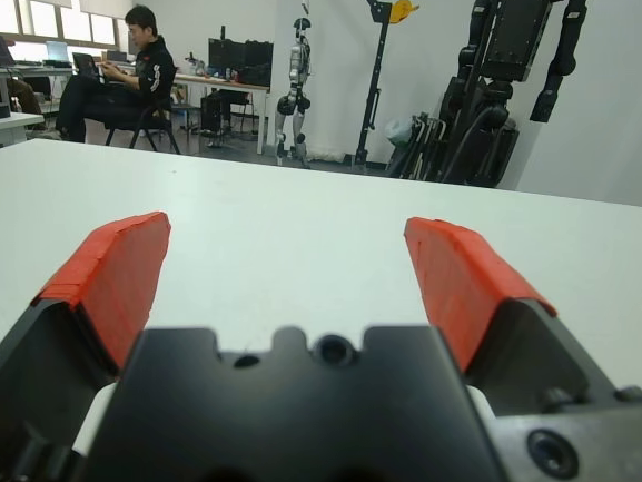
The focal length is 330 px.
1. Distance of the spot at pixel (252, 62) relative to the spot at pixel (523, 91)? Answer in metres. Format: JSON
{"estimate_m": 2.7}
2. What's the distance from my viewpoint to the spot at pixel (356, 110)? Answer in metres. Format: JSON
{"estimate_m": 3.6}
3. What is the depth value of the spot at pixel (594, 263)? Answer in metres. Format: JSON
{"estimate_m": 0.4}
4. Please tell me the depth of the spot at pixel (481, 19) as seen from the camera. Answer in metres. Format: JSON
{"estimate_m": 2.1}
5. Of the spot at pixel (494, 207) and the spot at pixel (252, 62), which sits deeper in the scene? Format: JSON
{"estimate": "spot at pixel (252, 62)"}
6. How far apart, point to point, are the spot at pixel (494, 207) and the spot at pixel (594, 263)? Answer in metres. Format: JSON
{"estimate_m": 0.2}
